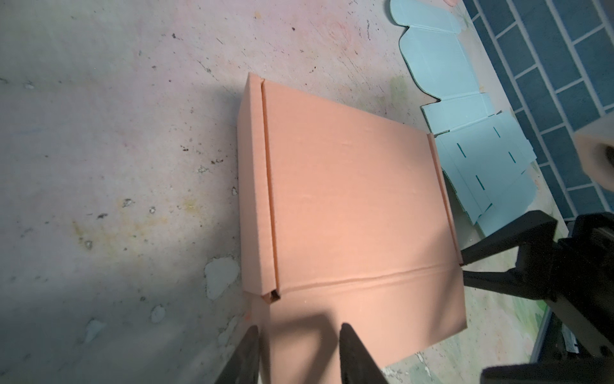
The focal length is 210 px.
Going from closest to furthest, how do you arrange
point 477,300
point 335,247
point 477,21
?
point 335,247 → point 477,300 → point 477,21

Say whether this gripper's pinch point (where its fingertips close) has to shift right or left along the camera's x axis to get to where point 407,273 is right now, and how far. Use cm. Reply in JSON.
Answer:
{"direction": "right", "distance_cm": 6.6}

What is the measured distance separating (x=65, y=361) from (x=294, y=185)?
0.117m

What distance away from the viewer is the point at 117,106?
11.6cm

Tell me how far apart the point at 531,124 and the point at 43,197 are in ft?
2.503

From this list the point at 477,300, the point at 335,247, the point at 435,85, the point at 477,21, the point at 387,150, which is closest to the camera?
the point at 335,247

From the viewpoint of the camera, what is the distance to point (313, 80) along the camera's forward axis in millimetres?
190

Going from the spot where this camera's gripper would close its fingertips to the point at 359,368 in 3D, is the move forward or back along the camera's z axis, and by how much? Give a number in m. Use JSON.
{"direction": "back", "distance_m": 0.026}

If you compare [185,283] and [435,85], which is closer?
[185,283]

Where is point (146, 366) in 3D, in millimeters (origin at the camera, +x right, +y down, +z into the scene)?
(-70, 67, 98)

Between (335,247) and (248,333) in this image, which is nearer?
(248,333)

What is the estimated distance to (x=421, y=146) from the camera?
6.52 inches

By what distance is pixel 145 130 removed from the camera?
4.72 inches

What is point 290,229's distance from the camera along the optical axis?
3.89 inches

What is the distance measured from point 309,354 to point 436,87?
13.85 inches

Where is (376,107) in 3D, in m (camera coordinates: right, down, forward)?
(0.082, -0.100, 0.225)

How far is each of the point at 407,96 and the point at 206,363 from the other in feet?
1.013

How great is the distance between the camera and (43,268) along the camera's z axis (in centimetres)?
9.1

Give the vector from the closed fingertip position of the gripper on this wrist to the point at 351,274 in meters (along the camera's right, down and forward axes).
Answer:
(0.028, -0.020, 0.015)

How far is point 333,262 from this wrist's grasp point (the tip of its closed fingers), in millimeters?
34

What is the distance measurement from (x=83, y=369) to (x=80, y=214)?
0.205ft

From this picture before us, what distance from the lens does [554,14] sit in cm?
41.3

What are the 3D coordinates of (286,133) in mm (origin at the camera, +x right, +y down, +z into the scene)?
(-7, -36, 111)

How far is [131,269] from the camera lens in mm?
104

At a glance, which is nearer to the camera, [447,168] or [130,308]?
[130,308]

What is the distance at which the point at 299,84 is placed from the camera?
0.181 m

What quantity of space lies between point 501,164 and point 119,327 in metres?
0.474
